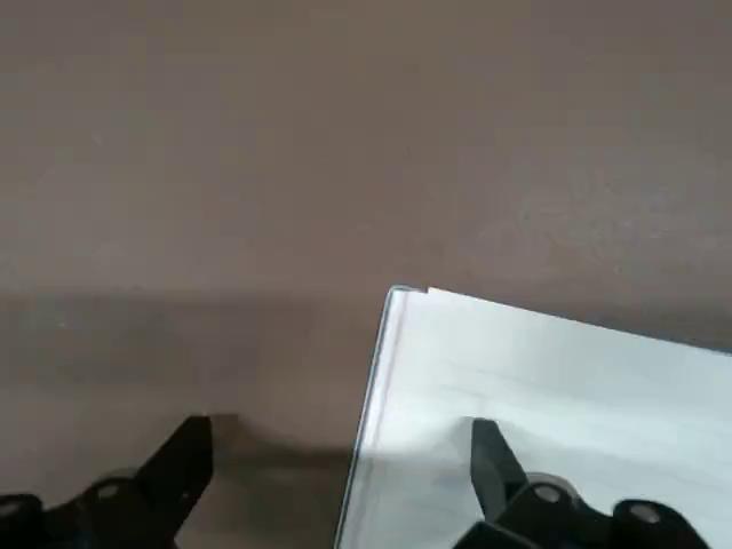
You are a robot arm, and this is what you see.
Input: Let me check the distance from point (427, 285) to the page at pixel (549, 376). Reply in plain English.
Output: Approximately 4.9 centimetres.
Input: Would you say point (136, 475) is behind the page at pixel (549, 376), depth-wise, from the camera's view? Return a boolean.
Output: false
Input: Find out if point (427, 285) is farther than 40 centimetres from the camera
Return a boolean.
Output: false
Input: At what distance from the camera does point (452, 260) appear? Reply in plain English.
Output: It's about 15.1 centimetres away.
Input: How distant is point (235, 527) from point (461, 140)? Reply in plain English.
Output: Somewhere around 15.4 centimetres.
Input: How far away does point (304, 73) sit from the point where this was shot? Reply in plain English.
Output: Looks like 15.3 centimetres.
